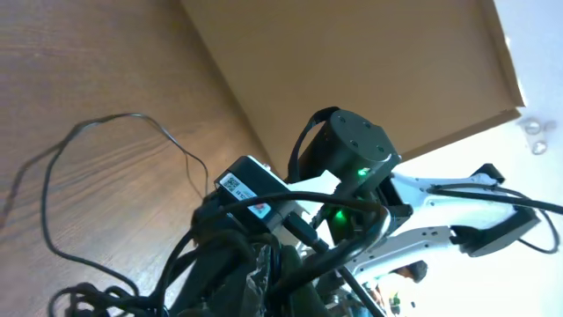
the depth at the spot at (349, 165)? Answer: 21.5 centimeters.
Distance between the spot at (534, 166) and the spot at (56, 72) please Answer: 265.4 centimeters.
Estimate how far the spot at (349, 165) lies from the spot at (26, 232) in the physical scene. Answer: 28.2 centimeters.
Distance of the spot at (533, 289) from the lens? Answer: 215.7 centimeters.
Based on this photo, what's the distance between the spot at (475, 223) and the spot at (533, 289)? Answer: 260.3 centimeters.
